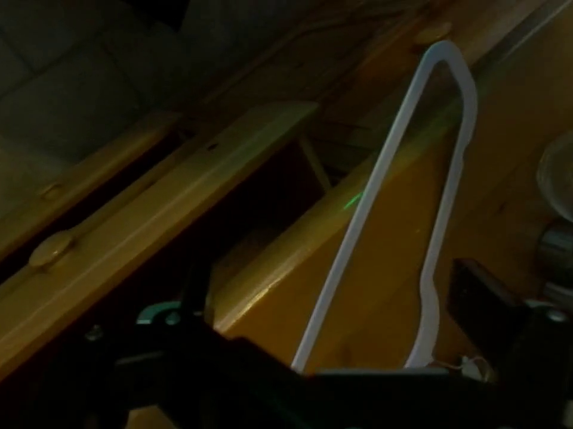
Can you tell how far the spot at pixel (x=258, y=281) is from the camera, in inches?
11.4 in

Can you tell how far the spot at pixel (x=443, y=115) is from the camera, in inches?
13.5 in

Can you tell how far the spot at pixel (x=165, y=87) is from the camera, in inches?
41.6 in

Can you tell how far the spot at pixel (x=179, y=148) is from the camera, in inches?
27.9 in

